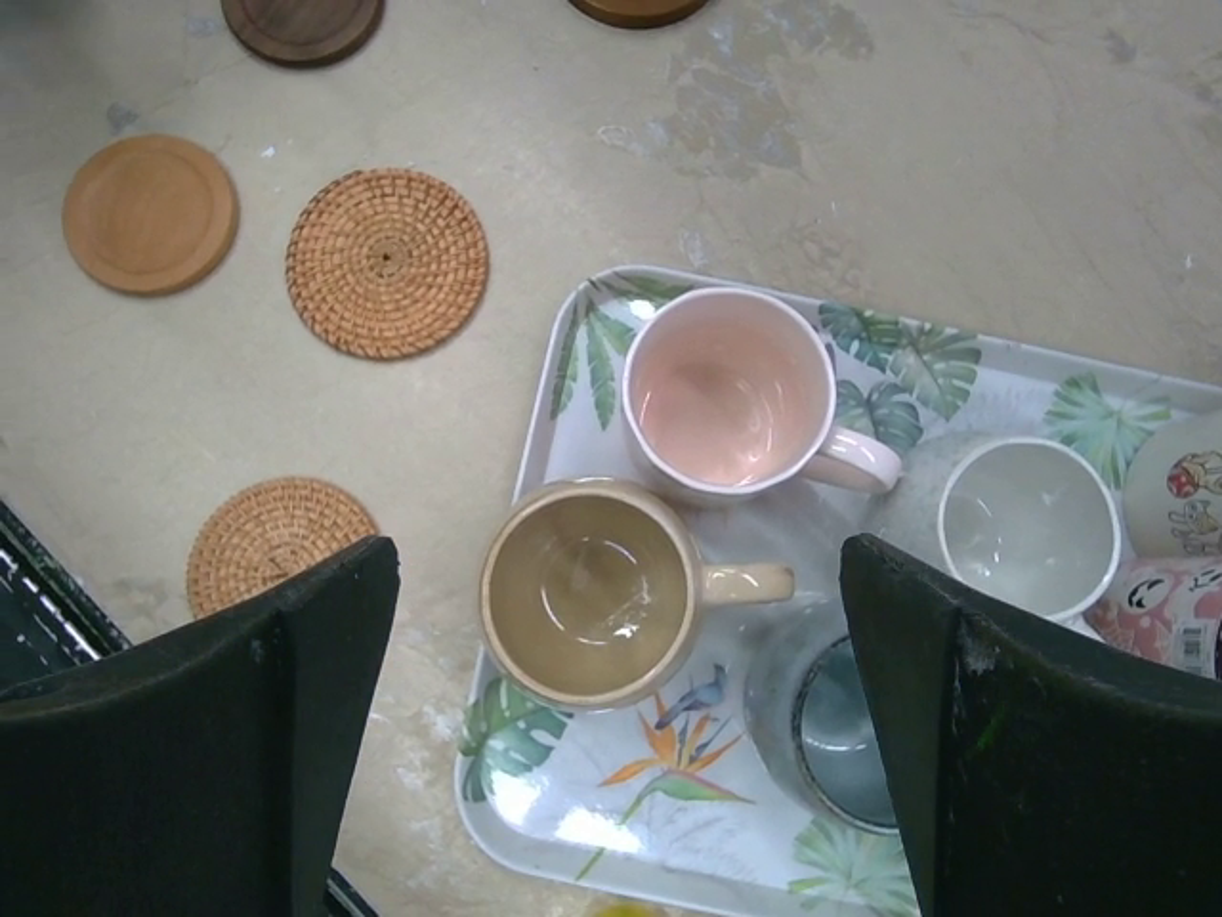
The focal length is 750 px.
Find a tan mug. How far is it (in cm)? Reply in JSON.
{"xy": [596, 587], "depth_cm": 37.2}
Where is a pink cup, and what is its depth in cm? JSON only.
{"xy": [728, 371], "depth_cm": 38.2}
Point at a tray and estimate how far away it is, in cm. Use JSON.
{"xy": [566, 801], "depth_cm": 37.0}
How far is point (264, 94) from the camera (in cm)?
41.6
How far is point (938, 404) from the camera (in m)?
0.40
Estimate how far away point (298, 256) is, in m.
0.40
